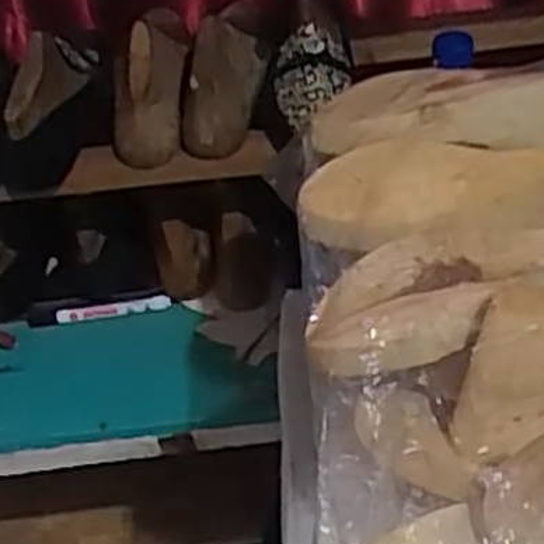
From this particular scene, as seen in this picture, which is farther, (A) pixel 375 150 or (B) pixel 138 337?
(B) pixel 138 337

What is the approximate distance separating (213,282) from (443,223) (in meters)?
0.515

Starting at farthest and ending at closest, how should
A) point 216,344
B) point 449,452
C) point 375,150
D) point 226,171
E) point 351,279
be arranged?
point 216,344 > point 226,171 > point 375,150 > point 351,279 > point 449,452

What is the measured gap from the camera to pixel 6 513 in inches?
53.50

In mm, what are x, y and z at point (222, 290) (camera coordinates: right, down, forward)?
(-52, 21, 1055)

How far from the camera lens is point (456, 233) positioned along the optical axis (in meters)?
0.564

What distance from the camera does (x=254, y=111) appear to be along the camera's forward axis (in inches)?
36.22

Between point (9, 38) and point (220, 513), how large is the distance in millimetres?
652

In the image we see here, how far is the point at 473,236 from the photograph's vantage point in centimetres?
55.8

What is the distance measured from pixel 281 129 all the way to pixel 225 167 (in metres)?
0.060

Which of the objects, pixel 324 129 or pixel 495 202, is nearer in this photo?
pixel 495 202

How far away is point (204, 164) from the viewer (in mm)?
911

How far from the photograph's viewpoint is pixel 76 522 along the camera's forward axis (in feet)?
4.456

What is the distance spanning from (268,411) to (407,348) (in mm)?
450

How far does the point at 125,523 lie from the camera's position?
135.3cm

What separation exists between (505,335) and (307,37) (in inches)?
19.43

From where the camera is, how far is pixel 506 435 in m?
0.504

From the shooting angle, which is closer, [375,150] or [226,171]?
[375,150]

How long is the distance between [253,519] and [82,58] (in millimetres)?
659

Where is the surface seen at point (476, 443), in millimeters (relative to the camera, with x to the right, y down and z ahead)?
(107, 90, 512)

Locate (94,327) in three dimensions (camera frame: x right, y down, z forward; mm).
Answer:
(-189, 60, 1072)

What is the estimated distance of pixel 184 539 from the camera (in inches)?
52.75

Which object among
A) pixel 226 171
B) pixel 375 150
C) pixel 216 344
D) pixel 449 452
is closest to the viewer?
pixel 449 452
